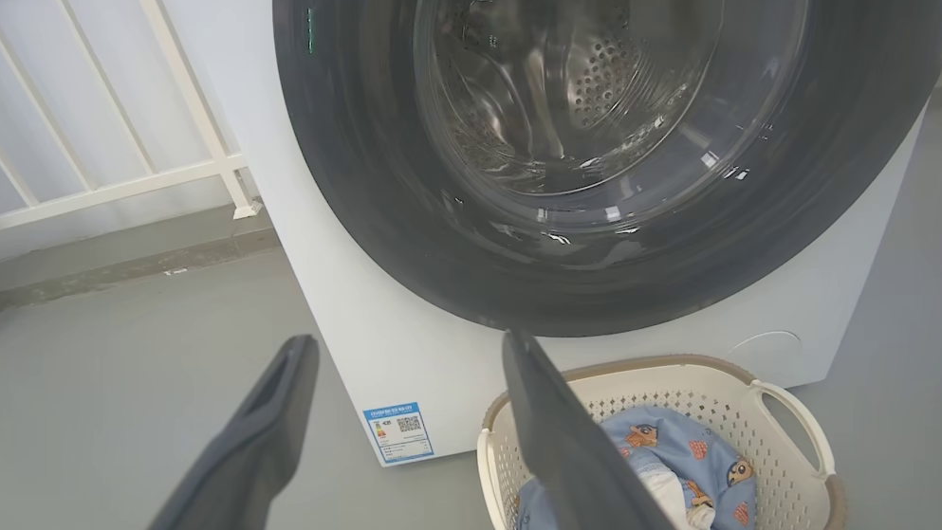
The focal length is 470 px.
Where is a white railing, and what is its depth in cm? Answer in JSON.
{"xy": [65, 204], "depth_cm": 111.0}
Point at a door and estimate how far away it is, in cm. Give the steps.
Pixel: (348, 169)
Edges: (295, 133), (906, 133)
Size in the image = 906 - 295 = 611 px
True size: about 45.0 cm
Distance from the camera = focal length * true size / size in the image = 470 * 45.0 / 611 = 34.6 cm
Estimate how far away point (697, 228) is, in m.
0.394
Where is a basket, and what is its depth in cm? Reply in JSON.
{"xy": [794, 510], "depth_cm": 39.1}
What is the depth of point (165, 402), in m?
0.806
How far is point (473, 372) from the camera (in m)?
0.503
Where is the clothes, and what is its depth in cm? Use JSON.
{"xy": [671, 447], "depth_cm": 46.5}
